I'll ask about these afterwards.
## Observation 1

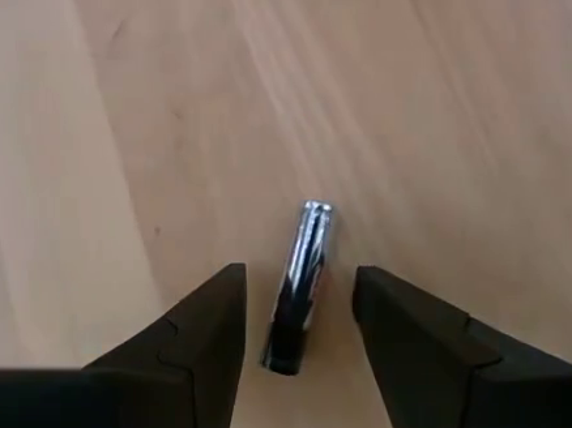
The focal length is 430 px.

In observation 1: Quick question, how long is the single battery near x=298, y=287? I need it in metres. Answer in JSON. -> {"result_m": 0.040}
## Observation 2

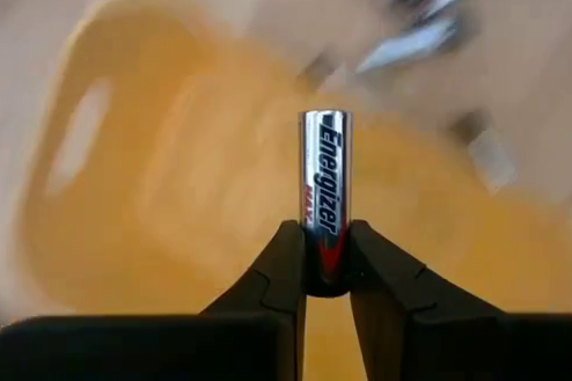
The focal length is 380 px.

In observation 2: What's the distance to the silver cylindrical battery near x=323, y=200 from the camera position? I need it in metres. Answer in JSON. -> {"result_m": 0.088}
